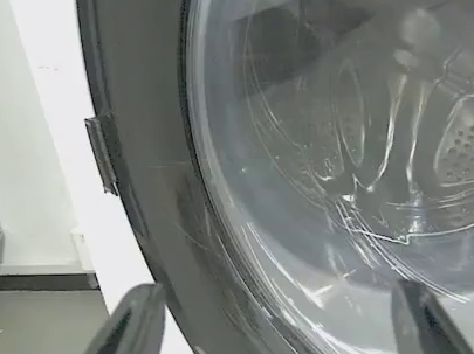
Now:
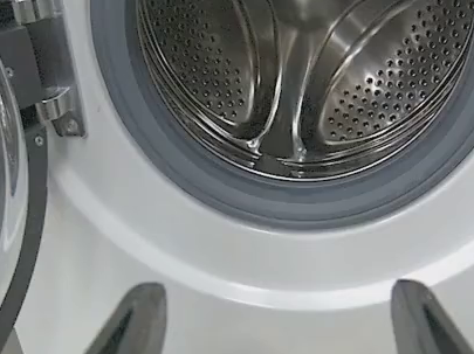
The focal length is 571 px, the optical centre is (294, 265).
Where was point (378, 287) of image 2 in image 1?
out of view
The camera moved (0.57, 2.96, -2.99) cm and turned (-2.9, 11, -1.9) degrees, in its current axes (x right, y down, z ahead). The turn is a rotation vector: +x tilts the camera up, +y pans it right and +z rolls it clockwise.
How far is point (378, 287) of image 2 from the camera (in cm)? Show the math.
Same point in image 1: out of view, so can't triangulate
Depth ≈ 55.3 cm
